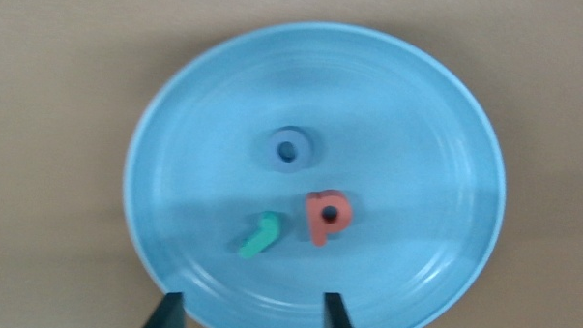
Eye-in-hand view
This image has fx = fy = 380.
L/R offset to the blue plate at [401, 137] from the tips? right by 0.076 meters
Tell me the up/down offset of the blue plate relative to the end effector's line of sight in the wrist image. up by 0.075 meters
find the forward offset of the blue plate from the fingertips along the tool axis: 0.040 meters
